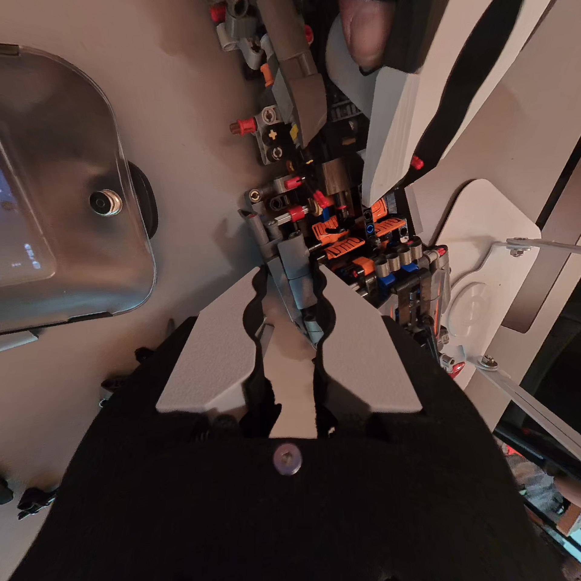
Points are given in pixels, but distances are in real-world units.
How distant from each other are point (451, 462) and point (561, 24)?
0.358 metres

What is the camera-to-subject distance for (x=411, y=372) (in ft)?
0.236

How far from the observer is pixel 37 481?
0.153 metres

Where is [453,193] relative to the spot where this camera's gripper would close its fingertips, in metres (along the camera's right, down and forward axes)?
(0.144, -0.071, 0.063)

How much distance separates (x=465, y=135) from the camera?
0.660 feet

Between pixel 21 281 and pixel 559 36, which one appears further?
pixel 559 36

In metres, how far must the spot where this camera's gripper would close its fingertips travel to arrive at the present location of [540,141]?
0.290

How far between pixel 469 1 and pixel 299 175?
0.257 ft

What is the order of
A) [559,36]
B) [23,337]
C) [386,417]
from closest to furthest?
[386,417] → [23,337] → [559,36]

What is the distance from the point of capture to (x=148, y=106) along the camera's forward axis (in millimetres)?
122

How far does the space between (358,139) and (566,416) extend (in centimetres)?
111.3

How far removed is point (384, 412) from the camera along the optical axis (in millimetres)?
62

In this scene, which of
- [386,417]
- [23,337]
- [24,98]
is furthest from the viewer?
[23,337]

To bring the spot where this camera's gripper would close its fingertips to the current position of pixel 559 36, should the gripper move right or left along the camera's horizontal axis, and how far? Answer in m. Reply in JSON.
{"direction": "right", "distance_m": 0.229}

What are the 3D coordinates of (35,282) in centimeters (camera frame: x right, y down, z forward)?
(-11.7, -0.4, 11.2)

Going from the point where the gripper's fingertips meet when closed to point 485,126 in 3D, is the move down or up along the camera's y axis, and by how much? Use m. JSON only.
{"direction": "up", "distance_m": 0.124}

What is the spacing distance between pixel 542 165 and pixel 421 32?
29.1 cm

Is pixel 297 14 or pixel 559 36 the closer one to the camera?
pixel 297 14

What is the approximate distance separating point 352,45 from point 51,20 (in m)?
0.125

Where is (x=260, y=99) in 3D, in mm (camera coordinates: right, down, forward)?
(-15, -100, 127)

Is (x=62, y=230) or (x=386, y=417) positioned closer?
(x=386, y=417)

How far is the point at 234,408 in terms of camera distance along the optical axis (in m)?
0.068

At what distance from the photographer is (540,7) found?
0.307 ft

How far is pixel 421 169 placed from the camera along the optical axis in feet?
0.462

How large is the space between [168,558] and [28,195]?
137 millimetres

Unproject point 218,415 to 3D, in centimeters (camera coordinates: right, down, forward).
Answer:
(-1.9, 3.3, 6.4)

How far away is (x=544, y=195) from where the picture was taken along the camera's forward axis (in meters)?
0.265
